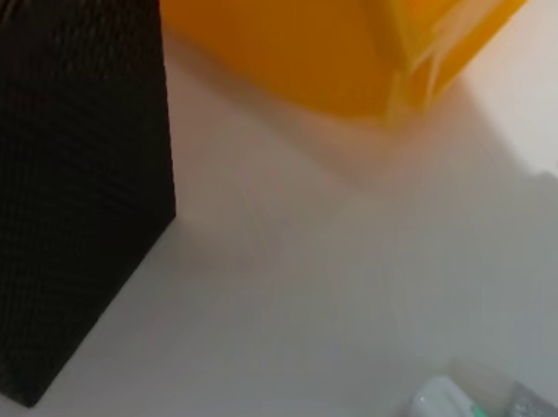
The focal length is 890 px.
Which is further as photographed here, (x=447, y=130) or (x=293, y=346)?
(x=447, y=130)

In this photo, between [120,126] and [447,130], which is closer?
[120,126]

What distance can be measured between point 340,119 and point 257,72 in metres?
0.032

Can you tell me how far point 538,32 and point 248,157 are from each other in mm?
126

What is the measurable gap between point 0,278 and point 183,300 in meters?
0.078

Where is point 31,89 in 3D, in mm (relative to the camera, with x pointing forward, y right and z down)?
(169, -46, -22)

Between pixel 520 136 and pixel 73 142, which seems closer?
pixel 73 142

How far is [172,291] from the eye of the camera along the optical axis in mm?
262

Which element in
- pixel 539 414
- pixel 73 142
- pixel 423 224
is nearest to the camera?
pixel 73 142

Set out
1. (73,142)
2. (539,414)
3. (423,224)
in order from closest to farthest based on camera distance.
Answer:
1. (73,142)
2. (539,414)
3. (423,224)

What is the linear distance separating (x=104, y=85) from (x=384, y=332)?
11.3 centimetres

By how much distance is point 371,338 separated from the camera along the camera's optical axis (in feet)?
0.842

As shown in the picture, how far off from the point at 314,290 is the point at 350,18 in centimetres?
8.0

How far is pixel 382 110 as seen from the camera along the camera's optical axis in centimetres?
25.8

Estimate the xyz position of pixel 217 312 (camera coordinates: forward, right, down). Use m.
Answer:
(0.259, -0.018, 0.030)

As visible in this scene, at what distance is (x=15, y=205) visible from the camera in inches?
7.18

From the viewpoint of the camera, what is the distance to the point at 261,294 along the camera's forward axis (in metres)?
0.263

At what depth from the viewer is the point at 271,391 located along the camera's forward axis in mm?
246

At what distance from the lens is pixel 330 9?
0.246 m

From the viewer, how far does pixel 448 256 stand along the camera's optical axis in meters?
0.275

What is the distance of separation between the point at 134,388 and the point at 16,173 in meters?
0.088

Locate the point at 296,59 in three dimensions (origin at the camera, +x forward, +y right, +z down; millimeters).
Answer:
(276, 5, -46)

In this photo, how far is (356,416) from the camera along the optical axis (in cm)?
24.2
